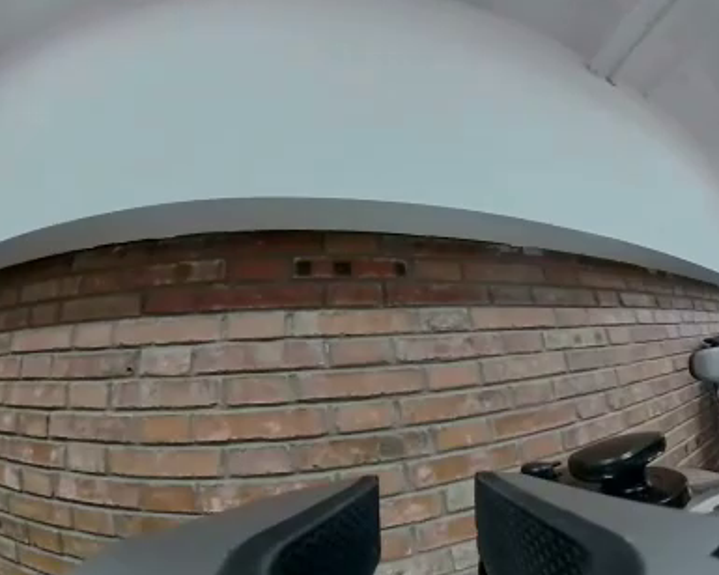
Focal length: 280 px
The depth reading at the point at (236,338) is 0.509 meters.
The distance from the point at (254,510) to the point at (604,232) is 0.796 meters.
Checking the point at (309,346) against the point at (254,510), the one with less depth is the point at (254,510).
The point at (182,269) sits 0.563 meters from the camera.
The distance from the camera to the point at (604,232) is 0.531 meters.
